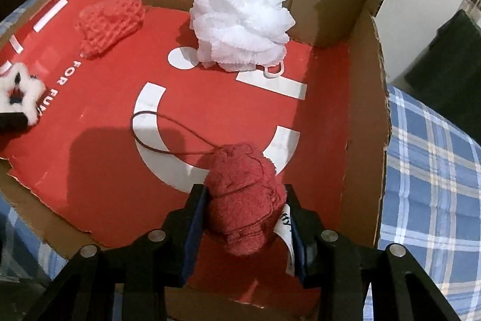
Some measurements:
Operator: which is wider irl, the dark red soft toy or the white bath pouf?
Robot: the white bath pouf
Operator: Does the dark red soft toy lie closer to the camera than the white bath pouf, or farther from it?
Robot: closer
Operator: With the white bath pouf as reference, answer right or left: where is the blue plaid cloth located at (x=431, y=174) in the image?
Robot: right
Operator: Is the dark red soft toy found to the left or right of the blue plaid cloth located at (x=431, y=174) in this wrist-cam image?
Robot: left
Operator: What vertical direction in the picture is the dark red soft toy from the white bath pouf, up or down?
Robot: down
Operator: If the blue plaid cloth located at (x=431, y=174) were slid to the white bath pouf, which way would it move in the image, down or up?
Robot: up
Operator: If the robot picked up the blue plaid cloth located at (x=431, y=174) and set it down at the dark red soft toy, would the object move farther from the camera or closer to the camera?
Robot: closer
